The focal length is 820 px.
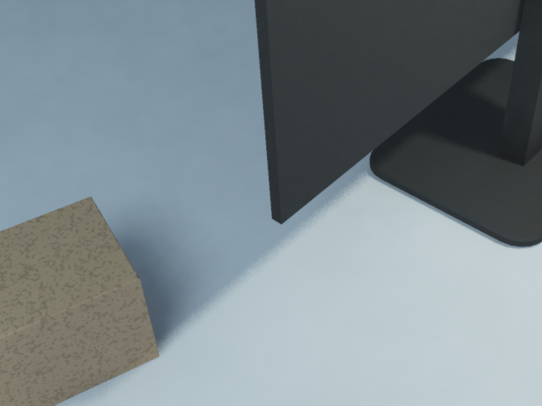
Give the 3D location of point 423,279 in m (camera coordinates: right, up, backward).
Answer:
(0.117, -0.059, -0.630)

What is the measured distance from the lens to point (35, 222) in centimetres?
57.6

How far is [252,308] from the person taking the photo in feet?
2.031

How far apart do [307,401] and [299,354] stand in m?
0.039

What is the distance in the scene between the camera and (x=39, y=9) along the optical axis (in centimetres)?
96.9

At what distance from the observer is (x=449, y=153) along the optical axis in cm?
72.2

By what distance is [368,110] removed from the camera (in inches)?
20.19

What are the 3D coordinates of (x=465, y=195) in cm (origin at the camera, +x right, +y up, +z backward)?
(16.2, 0.6, -68.2)

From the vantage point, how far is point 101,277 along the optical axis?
53.5 centimetres

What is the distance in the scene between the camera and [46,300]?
1.715ft

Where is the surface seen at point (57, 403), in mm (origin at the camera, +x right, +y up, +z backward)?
(-148, -139, -566)

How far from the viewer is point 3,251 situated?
557 millimetres

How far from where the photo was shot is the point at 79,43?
909 mm

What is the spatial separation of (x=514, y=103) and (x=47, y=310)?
1.327ft
